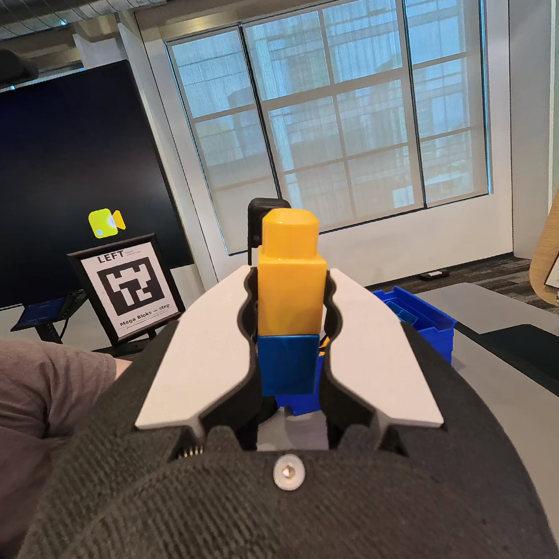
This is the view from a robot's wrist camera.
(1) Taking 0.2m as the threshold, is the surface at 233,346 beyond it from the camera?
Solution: no
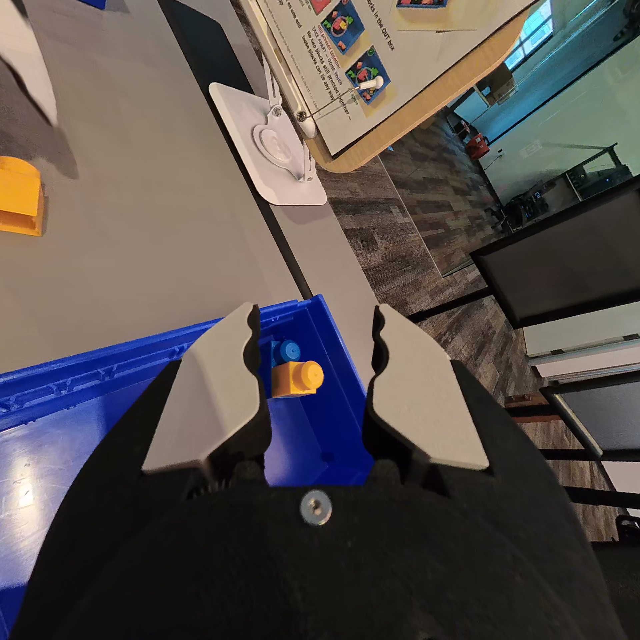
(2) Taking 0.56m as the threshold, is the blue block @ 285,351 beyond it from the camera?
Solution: no
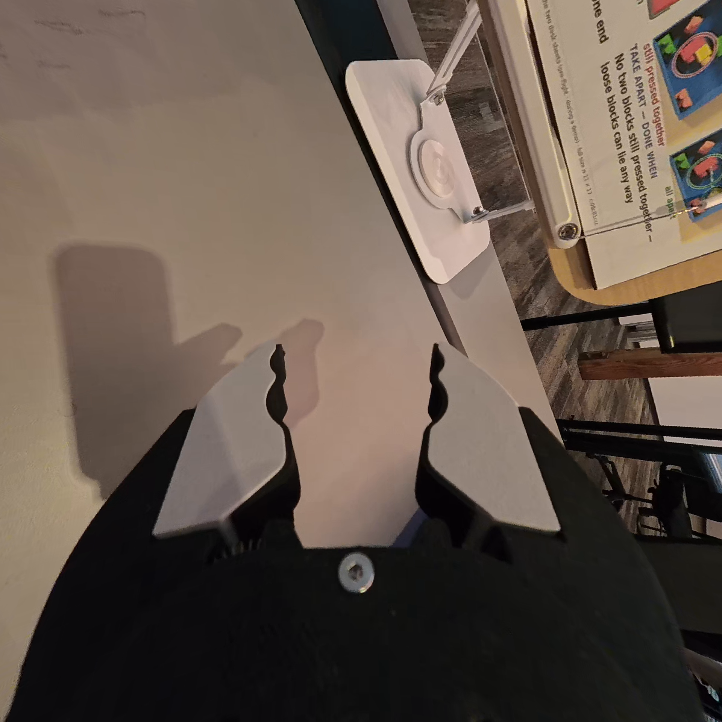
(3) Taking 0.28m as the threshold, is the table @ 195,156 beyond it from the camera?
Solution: no
